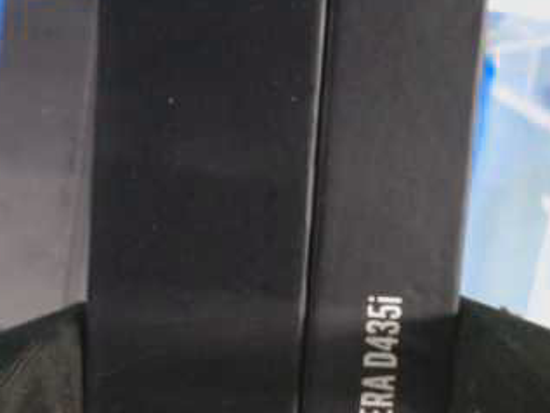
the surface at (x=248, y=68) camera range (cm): 13.5
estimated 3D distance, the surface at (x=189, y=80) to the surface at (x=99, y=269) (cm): 2.6
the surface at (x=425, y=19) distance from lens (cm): 13.5
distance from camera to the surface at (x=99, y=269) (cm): 13.9
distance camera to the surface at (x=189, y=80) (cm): 13.6
